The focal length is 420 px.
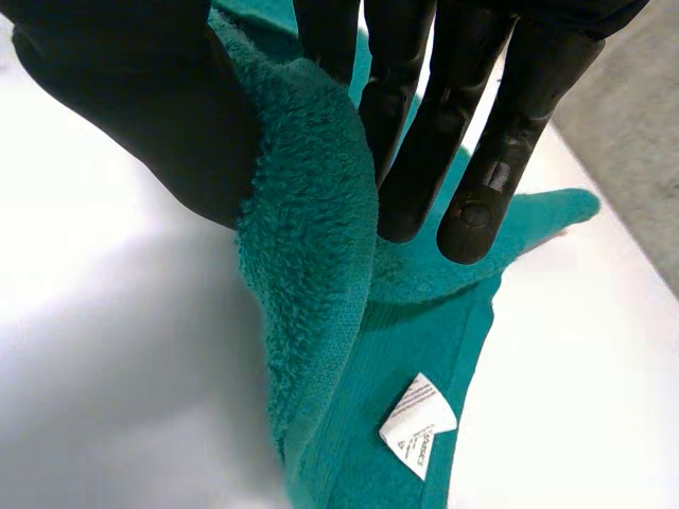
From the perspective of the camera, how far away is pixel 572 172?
1.962 feet

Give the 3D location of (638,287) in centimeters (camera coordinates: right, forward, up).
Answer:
(38.3, 52.4, -4.7)

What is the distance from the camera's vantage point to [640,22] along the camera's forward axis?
547mm

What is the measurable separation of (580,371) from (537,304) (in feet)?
0.221

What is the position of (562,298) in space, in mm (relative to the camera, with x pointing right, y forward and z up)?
(226, 413, -47)

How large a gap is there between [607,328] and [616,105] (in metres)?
0.343

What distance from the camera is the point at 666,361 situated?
0.467m

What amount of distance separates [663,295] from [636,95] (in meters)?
0.273

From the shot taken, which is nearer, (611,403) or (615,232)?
(611,403)

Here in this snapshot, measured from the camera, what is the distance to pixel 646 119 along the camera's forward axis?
1.846 feet

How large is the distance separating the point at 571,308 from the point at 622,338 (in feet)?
0.270

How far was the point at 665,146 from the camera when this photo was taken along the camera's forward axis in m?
0.553

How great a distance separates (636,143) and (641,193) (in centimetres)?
7.0

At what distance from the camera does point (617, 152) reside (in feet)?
1.946

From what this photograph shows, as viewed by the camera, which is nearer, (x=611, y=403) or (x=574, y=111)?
(x=611, y=403)

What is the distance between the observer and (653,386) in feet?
1.393

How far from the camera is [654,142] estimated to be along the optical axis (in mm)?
561

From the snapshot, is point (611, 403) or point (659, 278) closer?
point (611, 403)

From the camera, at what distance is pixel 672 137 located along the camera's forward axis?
0.547 meters

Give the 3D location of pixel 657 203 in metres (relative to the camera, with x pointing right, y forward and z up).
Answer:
(0.444, 0.572, 0.066)

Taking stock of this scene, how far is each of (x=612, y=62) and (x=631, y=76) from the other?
33mm
